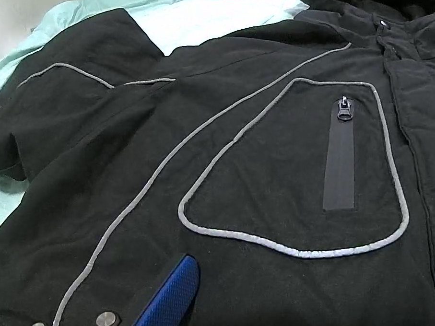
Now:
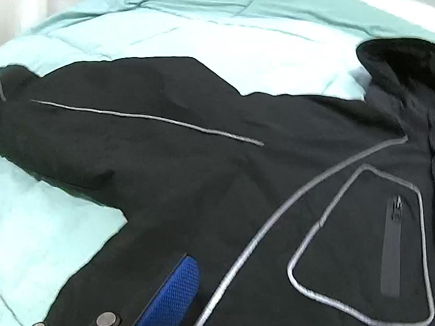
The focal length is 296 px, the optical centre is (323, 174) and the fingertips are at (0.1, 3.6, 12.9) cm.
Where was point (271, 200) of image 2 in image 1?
[177, 134]
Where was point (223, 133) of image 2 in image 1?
[131, 83]
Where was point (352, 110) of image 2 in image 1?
[283, 33]
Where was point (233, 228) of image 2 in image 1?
[130, 174]
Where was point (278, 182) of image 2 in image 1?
[188, 115]
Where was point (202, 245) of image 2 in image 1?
[96, 201]
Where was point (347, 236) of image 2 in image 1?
[271, 152]
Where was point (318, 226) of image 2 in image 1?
[227, 149]
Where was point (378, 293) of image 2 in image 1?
[319, 210]
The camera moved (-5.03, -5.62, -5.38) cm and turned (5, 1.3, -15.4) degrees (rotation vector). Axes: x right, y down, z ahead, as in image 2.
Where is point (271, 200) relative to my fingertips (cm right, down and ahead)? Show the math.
Same point in image 1: (177, 134)
Lens distortion: too large to triangulate
Depth by eye ~ 22.7 cm
Right of the camera = (x - centre x) * depth / focal length = (271 - 323) * 22.7 / 296 = -4.0 cm
Down from the camera = (y - centre y) * depth / focal length = (200 - 174) * 22.7 / 296 = 2.0 cm
From the fingertips = (right, down, depth) - fingertips = (-4.0, 2.0, 22.7) - (0.1, 3.6, 12.9) = (-4.1, -1.6, 9.8) cm
Would the fingertips close on that exact spot? no
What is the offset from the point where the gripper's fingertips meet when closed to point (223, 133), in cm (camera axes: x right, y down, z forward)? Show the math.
Same point in image 1: (131, 83)
Lens distortion: too large to triangulate
Depth by eye ~ 26.1 cm
Right of the camera ~ -9.2 cm
Down from the camera ~ -3.8 cm
From the fingertips = (right, down, depth) - fingertips = (-9.2, -3.8, 26.1) - (0.1, 3.6, 12.9) = (-9.3, -7.4, 13.2) cm
Would the fingertips close on that exact spot? no
